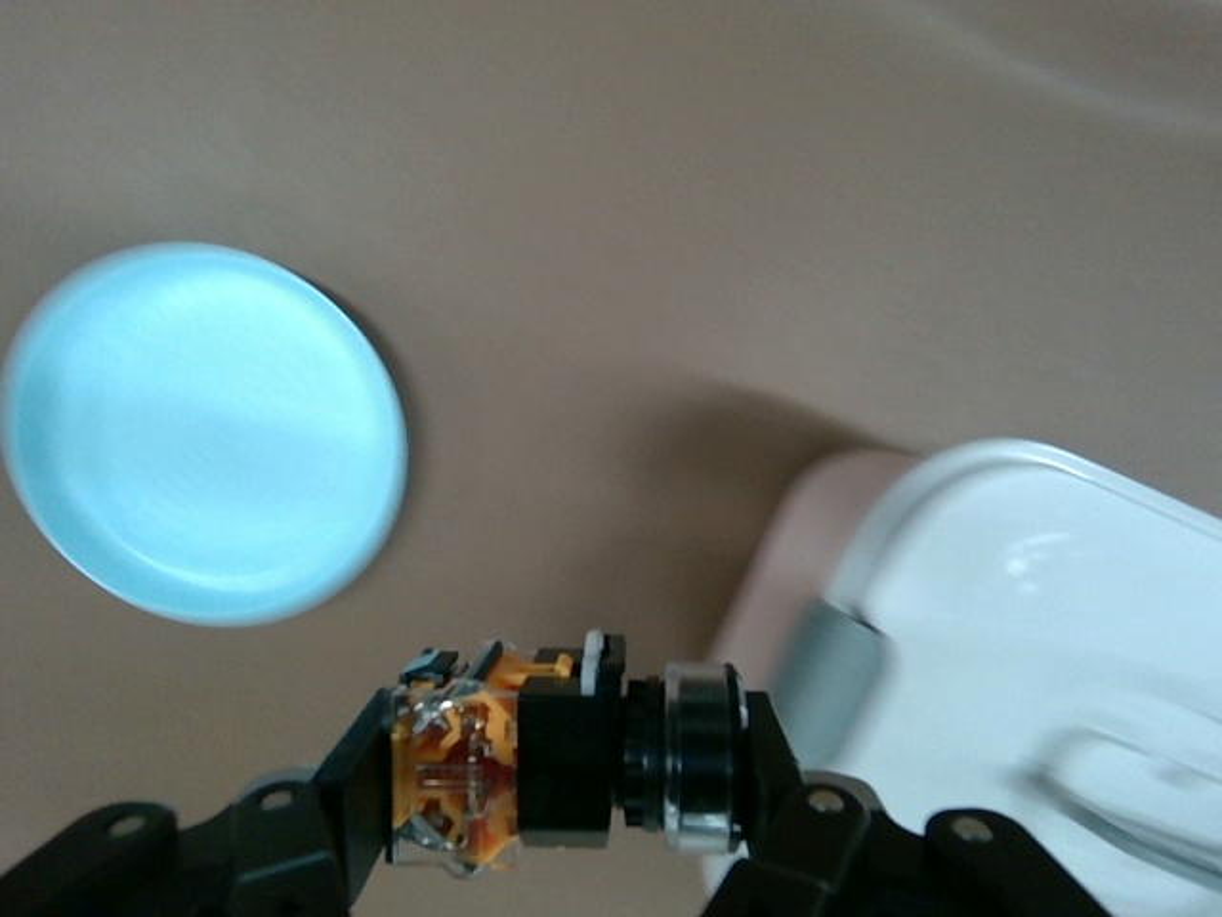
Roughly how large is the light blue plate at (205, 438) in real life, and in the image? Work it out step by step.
Real size: about 20.1 cm
Edges: (57, 288), (349, 580)
Apparent size = sqrt((349 - 57)^2 + (580 - 288)^2) = 413 px
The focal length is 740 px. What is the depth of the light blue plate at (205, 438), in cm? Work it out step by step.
Distance from the camera = focal length * real size / apparent size = 740 * 20.1 / 413 = 36.0 cm
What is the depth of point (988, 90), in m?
0.386
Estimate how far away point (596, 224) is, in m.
0.380
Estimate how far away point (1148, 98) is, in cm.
39.4
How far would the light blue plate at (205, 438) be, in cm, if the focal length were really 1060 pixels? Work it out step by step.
Distance from the camera = focal length * real size / apparent size = 1060 * 20.1 / 413 = 51.6 cm
